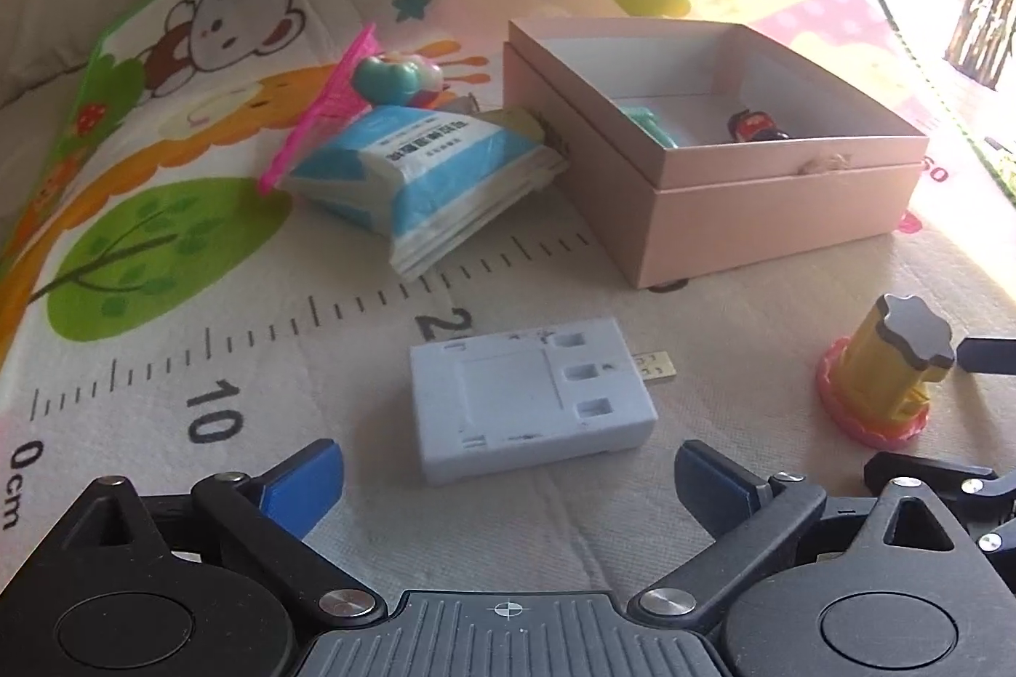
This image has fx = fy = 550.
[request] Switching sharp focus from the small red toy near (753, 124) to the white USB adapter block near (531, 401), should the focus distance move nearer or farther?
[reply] Nearer
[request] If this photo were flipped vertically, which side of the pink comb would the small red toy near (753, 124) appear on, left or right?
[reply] Right
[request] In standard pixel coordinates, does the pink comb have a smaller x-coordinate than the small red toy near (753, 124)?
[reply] Yes
